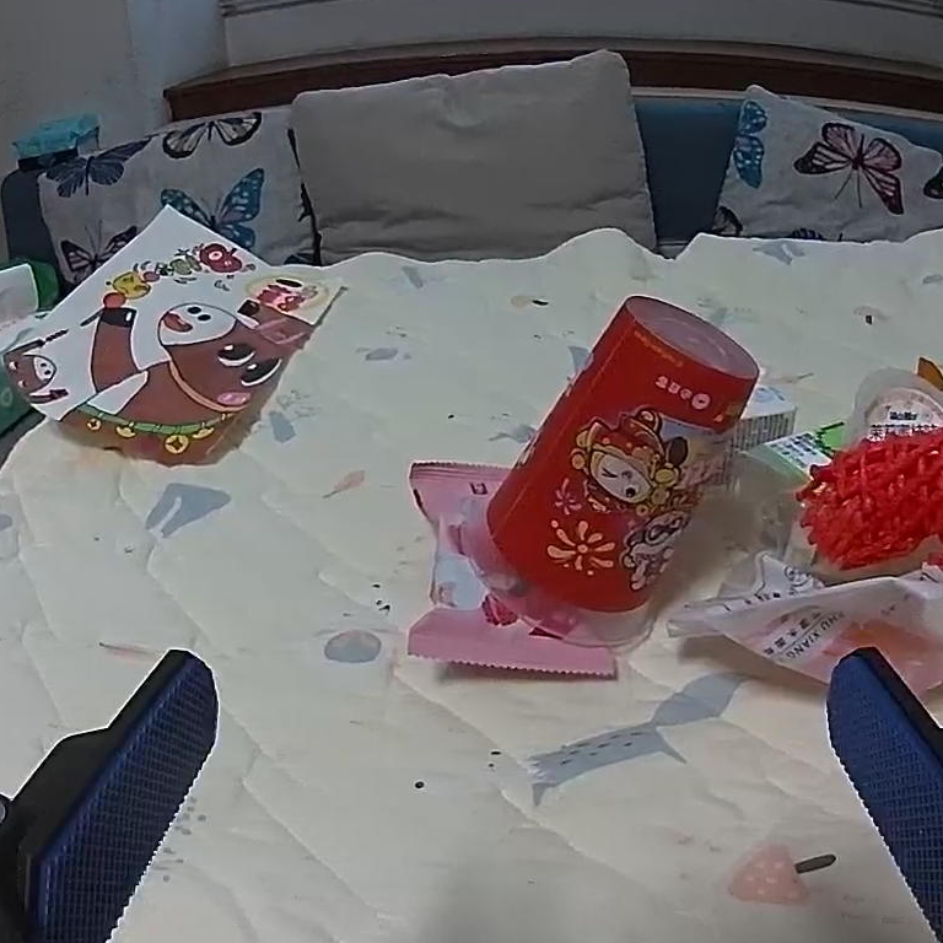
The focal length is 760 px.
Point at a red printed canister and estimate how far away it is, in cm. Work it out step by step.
Position in the image: (588, 515)
Edges: (547, 415), (699, 499)
Span in pixels = sqrt((699 - 547)^2 + (499 - 415)^2) = 174 px
Physical span ≈ 6.3 cm
Depth = focal length * physical span / span in pixels = 760 * 6.3 / 174 = 27.5 cm
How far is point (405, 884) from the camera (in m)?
0.217
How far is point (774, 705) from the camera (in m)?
0.271
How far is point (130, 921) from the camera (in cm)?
19.6
